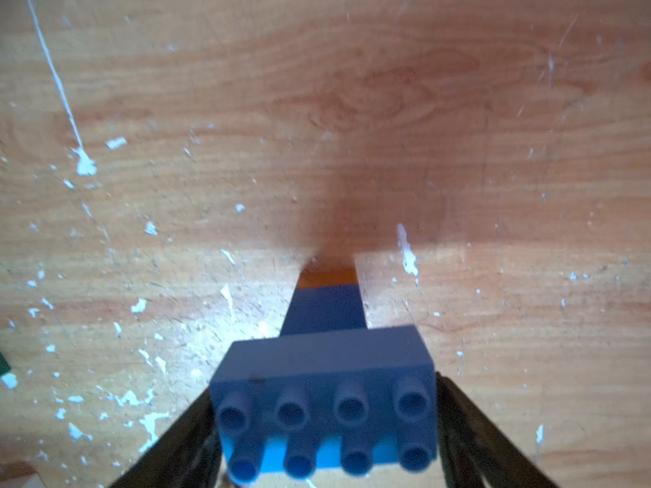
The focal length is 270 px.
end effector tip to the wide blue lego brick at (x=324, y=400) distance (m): 0.021
